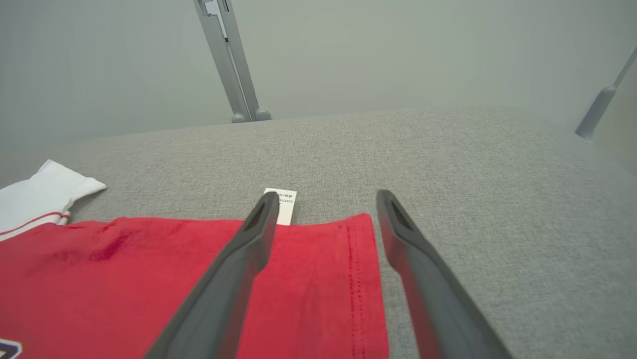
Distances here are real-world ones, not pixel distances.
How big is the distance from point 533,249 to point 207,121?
718mm

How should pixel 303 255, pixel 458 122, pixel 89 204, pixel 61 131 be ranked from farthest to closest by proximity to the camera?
pixel 61 131 > pixel 458 122 > pixel 89 204 > pixel 303 255

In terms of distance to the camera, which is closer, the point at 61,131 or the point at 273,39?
the point at 273,39

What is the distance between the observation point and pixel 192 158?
28.0cm

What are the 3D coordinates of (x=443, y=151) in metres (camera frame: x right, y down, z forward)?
(0.131, -0.028, 0.255)

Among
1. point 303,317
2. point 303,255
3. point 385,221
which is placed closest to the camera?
point 385,221

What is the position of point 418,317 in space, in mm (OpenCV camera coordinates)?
(27, 38, 66)

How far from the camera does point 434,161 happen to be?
0.243 metres

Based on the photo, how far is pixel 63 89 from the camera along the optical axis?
2.015ft

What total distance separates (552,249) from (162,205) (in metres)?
0.311

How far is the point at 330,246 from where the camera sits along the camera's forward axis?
16.4 cm

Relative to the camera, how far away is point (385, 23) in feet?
1.758

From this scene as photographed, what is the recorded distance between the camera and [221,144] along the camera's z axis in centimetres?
30.5

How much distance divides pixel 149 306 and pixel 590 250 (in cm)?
30.0

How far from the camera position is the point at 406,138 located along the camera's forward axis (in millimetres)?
279

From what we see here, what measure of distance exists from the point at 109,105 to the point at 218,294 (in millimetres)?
825

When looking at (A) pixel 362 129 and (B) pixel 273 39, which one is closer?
(A) pixel 362 129

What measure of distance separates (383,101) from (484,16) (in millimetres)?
277

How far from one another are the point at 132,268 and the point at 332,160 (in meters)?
0.187

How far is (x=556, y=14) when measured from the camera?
0.514 metres

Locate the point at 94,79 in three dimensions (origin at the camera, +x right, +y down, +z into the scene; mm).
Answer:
(-566, -250, 599)

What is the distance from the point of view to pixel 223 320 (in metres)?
0.059

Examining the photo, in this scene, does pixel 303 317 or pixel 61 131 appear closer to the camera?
pixel 303 317
